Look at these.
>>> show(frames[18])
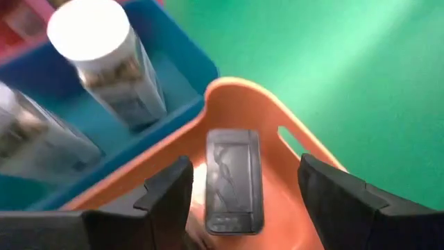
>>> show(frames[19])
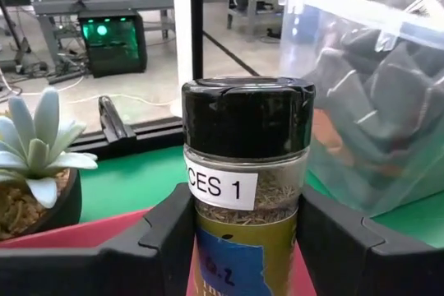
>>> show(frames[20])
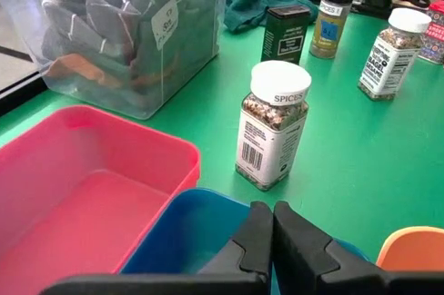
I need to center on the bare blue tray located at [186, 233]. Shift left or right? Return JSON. {"result": "left"}
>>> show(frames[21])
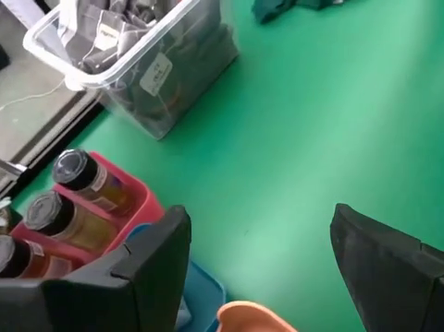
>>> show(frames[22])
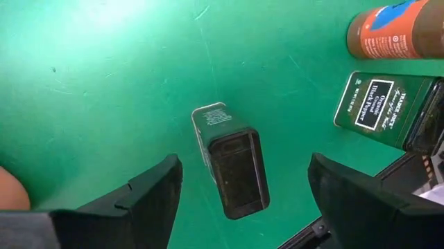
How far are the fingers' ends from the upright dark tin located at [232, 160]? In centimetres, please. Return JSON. {"result_cm": 2.3}
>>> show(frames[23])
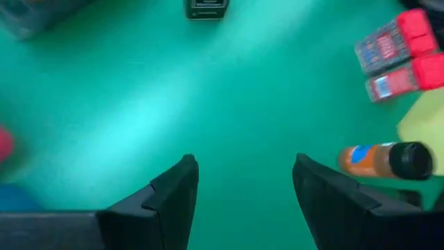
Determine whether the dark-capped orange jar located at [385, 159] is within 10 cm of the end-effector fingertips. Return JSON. {"result": false}
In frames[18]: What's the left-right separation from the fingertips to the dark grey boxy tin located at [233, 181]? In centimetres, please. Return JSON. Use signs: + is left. {"left_cm": 0.5}
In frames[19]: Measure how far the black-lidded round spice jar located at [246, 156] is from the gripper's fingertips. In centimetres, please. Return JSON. {"result_cm": 4.0}
